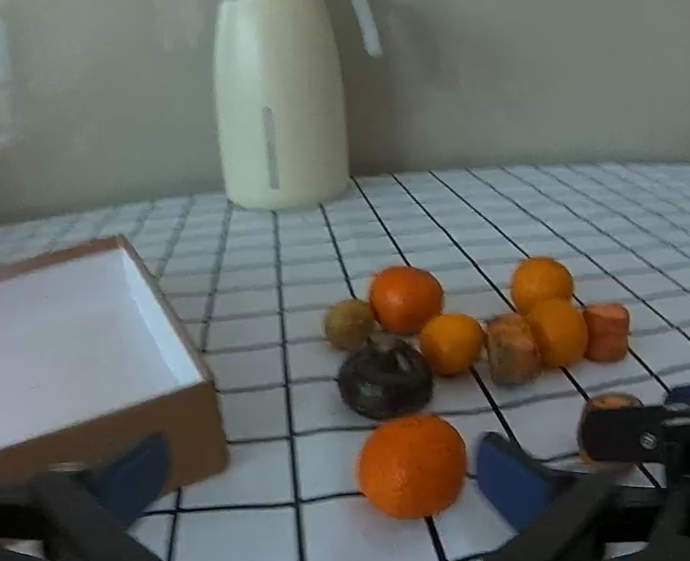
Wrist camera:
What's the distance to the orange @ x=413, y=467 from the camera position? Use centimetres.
17.1 cm.
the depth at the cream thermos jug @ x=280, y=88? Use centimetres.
48.2 cm.
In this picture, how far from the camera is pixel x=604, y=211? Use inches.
19.3 in.
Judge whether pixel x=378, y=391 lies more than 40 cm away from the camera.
No.
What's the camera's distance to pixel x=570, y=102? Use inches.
25.9 in.
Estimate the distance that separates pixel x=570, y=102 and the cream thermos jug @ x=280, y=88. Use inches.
16.2 in.
